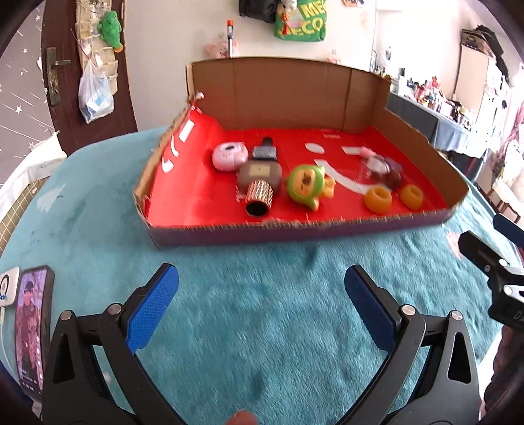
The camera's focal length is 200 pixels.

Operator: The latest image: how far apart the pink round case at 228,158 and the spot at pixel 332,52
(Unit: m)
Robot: 1.417
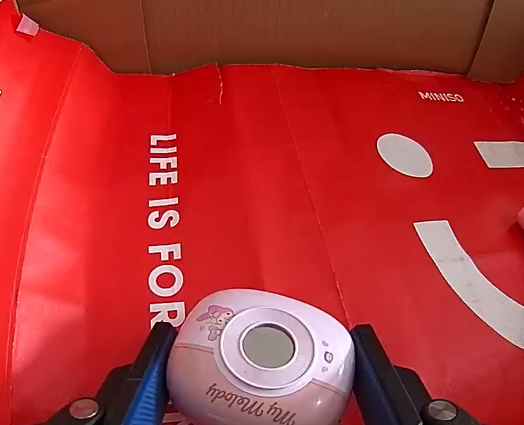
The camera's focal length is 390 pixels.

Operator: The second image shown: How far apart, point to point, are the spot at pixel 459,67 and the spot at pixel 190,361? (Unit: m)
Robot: 0.255
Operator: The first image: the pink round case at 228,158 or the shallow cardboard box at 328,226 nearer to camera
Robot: shallow cardboard box
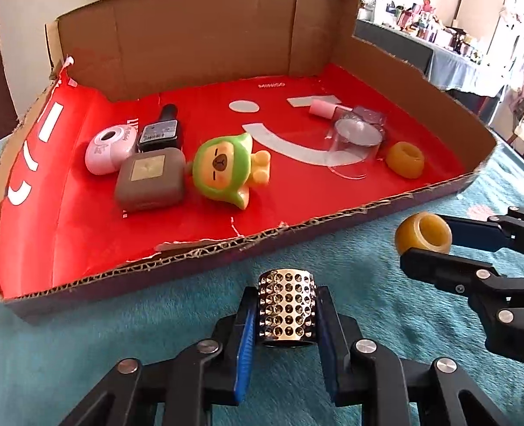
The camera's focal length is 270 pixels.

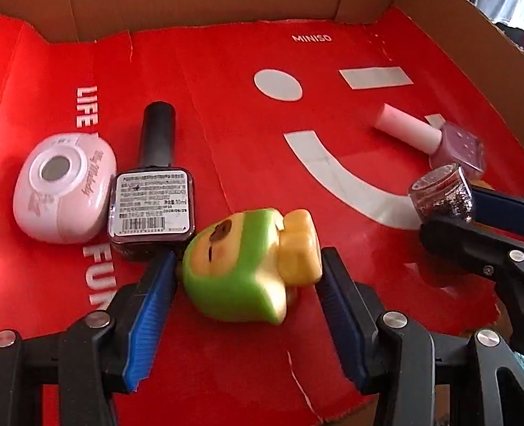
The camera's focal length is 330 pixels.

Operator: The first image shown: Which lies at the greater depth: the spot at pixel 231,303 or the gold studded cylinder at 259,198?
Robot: gold studded cylinder at 259,198
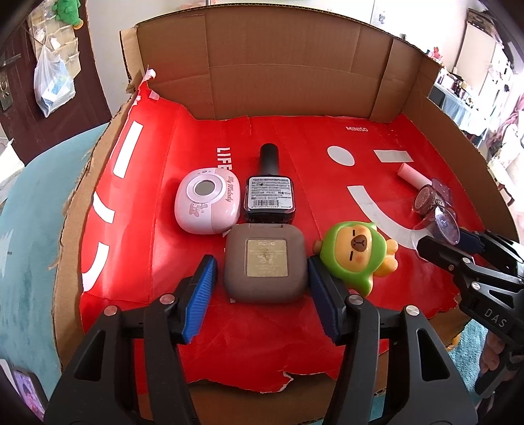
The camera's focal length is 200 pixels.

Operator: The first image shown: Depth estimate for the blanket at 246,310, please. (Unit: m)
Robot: 0.135
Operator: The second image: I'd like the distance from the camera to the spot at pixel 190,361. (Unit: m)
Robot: 0.095
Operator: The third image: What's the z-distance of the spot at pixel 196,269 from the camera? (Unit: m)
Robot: 0.123
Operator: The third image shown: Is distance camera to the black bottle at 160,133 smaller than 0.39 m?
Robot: yes
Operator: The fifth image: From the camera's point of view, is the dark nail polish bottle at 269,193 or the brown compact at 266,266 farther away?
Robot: dark nail polish bottle
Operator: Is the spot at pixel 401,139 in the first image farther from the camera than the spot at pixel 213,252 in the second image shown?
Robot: yes
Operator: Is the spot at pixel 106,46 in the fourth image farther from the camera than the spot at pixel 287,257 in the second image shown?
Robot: yes
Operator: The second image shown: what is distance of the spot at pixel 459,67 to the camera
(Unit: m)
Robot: 0.237
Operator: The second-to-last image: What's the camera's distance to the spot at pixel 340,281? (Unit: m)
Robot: 0.099
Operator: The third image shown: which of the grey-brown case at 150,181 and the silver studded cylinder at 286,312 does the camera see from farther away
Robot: grey-brown case
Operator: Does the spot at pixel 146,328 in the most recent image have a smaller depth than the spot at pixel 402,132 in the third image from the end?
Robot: yes
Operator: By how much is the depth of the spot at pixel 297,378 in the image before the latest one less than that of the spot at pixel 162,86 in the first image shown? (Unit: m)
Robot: 0.946
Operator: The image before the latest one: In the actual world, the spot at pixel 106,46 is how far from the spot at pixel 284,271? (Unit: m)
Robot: 0.198
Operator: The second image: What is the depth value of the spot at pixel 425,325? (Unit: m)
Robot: 0.133
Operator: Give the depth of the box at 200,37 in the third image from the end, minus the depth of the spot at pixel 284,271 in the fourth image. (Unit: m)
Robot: 0.162
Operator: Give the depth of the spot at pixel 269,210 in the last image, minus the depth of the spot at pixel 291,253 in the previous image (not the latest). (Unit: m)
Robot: 0.031
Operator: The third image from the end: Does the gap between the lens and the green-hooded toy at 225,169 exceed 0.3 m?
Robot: no
